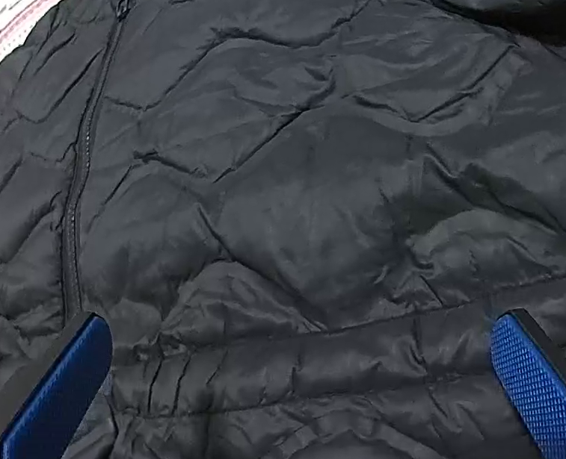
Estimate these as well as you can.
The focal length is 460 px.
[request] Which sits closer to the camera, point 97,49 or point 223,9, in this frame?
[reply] Point 223,9.
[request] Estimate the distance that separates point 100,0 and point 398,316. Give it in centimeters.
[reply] Best guess: 35.7 cm.
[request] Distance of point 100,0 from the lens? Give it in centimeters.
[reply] About 34.0 cm from the camera.
